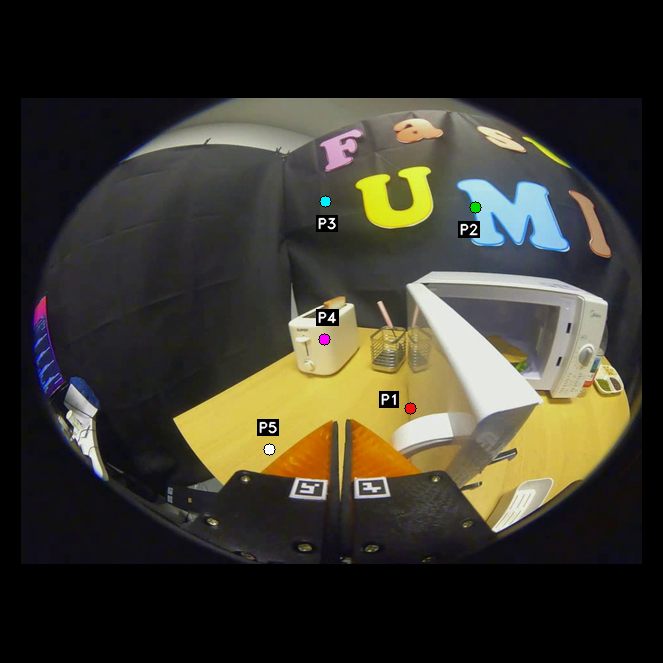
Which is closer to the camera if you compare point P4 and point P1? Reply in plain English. point P1
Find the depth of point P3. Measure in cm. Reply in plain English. Approximately 81.1 centimeters.
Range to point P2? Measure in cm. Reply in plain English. 46.2 centimeters or so.
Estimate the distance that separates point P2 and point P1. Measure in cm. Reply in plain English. The distance is about 73.1 centimeters.
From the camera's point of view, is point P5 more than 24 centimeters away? Yes.
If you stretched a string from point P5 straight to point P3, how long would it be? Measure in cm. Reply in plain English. Around 106.2 centimeters.
